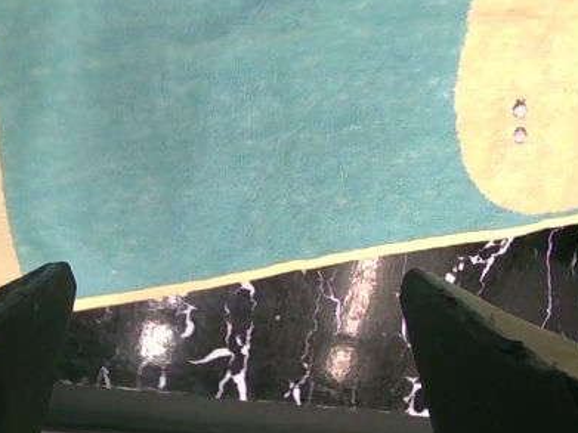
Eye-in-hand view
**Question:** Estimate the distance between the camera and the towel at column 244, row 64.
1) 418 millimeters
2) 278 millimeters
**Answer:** 2

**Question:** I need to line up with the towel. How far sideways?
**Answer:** right 1 millimeter

